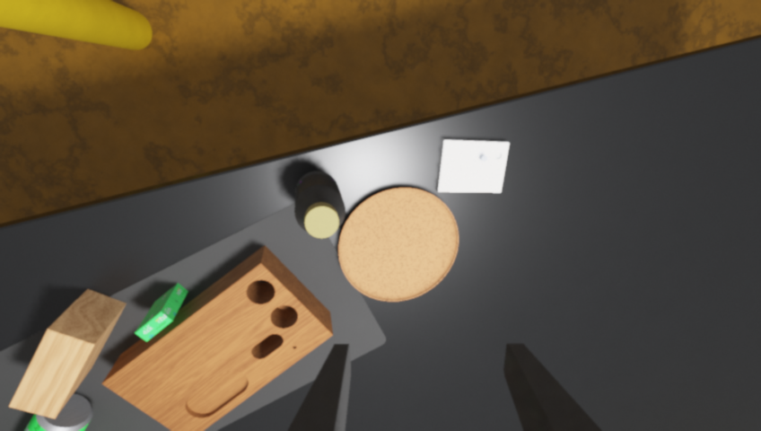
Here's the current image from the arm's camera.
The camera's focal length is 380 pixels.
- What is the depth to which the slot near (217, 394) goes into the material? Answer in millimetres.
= 7
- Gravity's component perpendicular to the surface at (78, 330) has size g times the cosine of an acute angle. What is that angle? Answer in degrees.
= 90
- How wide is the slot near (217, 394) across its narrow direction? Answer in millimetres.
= 36
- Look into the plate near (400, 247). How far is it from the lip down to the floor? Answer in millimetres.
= 8
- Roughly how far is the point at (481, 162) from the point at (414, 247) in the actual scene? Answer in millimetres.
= 130
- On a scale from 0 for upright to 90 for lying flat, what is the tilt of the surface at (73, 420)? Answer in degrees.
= 0
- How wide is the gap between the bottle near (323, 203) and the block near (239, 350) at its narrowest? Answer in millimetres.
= 62
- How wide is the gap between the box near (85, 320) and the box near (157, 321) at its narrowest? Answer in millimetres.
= 29
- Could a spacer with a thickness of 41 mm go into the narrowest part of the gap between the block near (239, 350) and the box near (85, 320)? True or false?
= False.
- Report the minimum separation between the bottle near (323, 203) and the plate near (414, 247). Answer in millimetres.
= 20
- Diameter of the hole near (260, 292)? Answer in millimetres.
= 30
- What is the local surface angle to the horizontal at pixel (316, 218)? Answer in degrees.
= 0
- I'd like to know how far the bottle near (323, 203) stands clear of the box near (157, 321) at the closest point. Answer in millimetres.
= 164
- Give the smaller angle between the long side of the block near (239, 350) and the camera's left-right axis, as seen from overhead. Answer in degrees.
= 36
